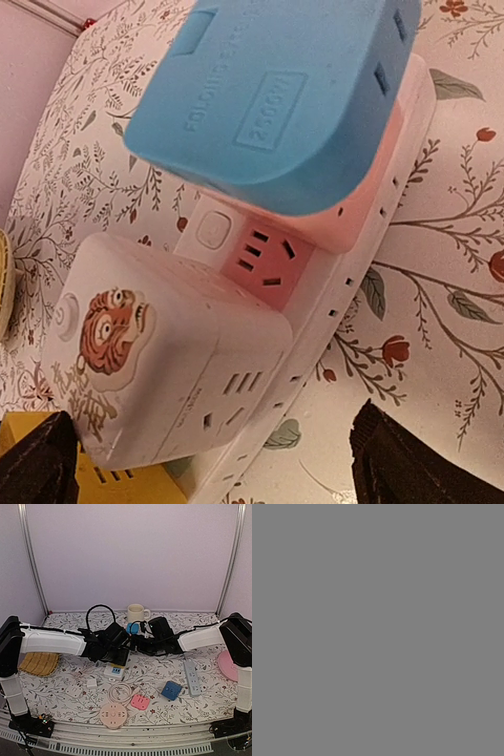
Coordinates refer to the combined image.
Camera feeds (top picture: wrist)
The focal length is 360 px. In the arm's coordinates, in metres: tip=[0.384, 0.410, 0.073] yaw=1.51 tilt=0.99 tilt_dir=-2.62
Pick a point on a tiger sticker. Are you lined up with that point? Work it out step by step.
Tiger sticker: pixel (109, 332)
Spot straight below the gripper: (313, 406)
Error right in the image ~ -0.010 m
Error up in the image ~ 0.027 m
Image right, in the arm's axes = (cos(yaw), sin(yaw)) = (cos(1.51), sin(1.51)) = (0.061, 0.998)
Image up, in the arm's axes = (-sin(yaw), cos(yaw)) = (-0.998, 0.061)
Move = error right * image right + error up * image up = -0.010 * (0.061, 0.998) + 0.027 * (-0.998, 0.061) = (-0.028, -0.008) m
Goal = tip + move = (0.384, 0.410) + (-0.028, -0.008) = (0.356, 0.402) m
Length of the move = sqrt((-0.028)**2 + (-0.008)**2) = 0.029 m
Lined up (within 0.02 m)? 0.029 >= 0.02, so no
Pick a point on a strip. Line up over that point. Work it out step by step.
Strip: pixel (323, 289)
Spot straight below the gripper: (313, 406)
Error right in the image ~ 0.024 m
Error up in the image ~ 0.043 m
Image right, in the arm's axes = (cos(yaw), sin(yaw)) = (cos(1.51), sin(1.51)) = (0.061, 0.998)
Image up, in the arm's axes = (-sin(yaw), cos(yaw)) = (-0.998, 0.061)
Move = error right * image right + error up * image up = 0.024 * (0.061, 0.998) + 0.043 * (-0.998, 0.061) = (-0.041, 0.027) m
Goal = tip + move = (0.384, 0.410) + (-0.041, 0.027) = (0.343, 0.437) m
Length of the move = sqrt((-0.041)**2 + 0.027**2) = 0.049 m
Already lined up (within 0.02 m)? 0.049 >= 0.02, so no
